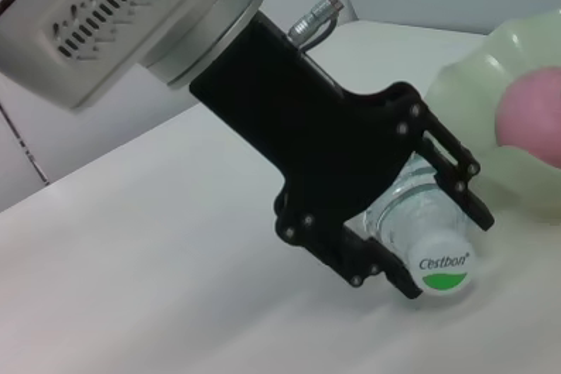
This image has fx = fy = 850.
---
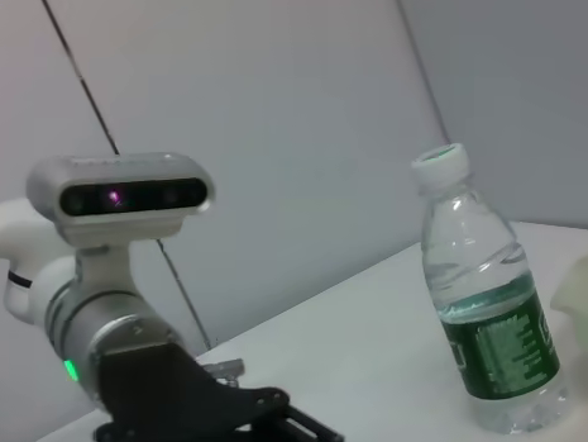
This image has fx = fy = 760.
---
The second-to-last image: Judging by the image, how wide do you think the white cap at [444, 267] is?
3.0 centimeters

